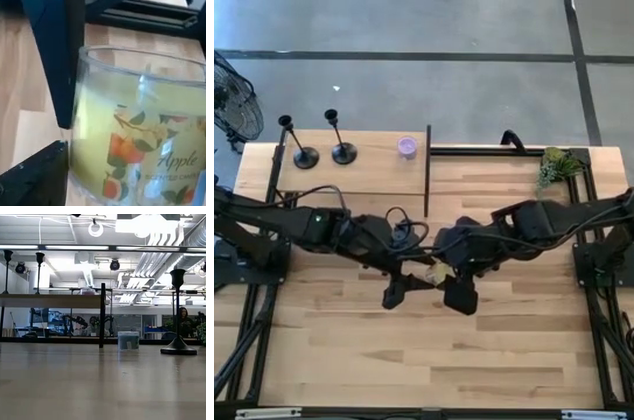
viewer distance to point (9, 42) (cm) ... 52.7
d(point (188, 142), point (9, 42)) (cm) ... 48.3
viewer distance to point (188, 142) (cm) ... 8.9
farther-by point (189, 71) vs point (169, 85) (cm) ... 3.2
